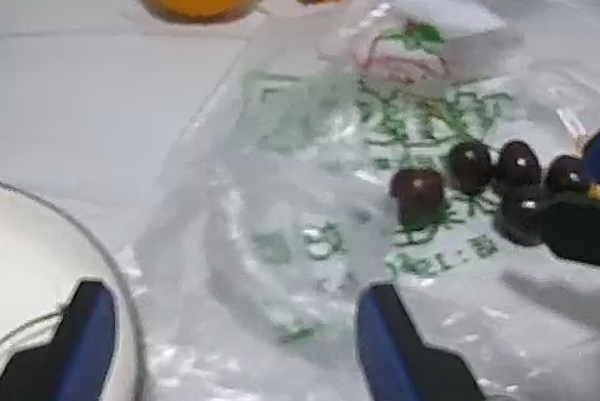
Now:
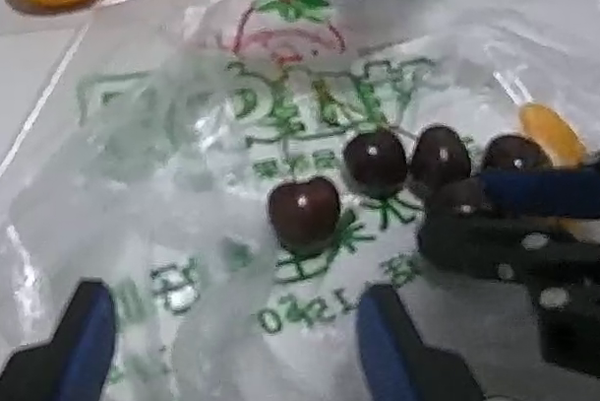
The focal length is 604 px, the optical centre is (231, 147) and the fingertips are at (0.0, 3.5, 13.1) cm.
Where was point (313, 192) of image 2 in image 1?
[426, 178]
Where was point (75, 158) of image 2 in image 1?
[242, 135]
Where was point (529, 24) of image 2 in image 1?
[587, 73]
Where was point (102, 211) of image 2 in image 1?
[262, 178]
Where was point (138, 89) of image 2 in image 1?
[292, 88]
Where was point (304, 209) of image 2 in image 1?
[419, 189]
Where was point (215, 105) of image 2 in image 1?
[342, 111]
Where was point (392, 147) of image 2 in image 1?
[483, 154]
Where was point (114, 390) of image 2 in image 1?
[267, 313]
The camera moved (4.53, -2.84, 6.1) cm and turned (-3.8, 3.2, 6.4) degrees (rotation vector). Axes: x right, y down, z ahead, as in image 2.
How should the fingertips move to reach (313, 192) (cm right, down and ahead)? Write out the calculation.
In image 1: (426, 178)
Lens distortion: too large to triangulate
Depth: about 21.1 cm
Right of the camera = (x - centre x) * depth / focal length = (313 - 231) * 21.1 / 604 = 2.9 cm
Down from the camera = (y - centre y) * depth / focal length = (192 - 147) * 21.1 / 604 = 1.6 cm
Offset = (right, down, depth) - fingertips = (2.9, 1.6, 21.1) - (0.0, 3.5, 13.1) = (2.9, -1.9, 8.0) cm
Between the fingers? no
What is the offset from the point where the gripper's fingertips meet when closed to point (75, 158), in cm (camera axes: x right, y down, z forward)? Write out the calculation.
In image 1: (242, 135)
Lens distortion: small
Without the rotation = (242, 135) rotated by (3.8, -3.2, -6.4) degrees = (205, 96)
Parallax in x = 205 - 75 = 130 px
Pixels from centre = 205 - 231 = -26 px
Depth = (focal length * move right - pixels from centre * move ahead) / parallax = (604 * 4.53 - (-26) * 6.1) / 130 = (2736.12 - (-158.6)) / 130 = 2894.72 / 130 = 22.3 cm
Right of the camera = (x - centre x) * depth / focal length = (75 - 231) * 22.3 / 604 = -5.8 cm
Down from the camera = (y - centre y) * depth / focal length = (158 - 147) * 22.3 / 604 = 0.4 cm
Offset = (right, down, depth) - fingertips = (-5.8, 0.4, 22.3) - (0.0, 3.5, 13.1) = (-5.8, -3.1, 9.2) cm
Between the fingers? no
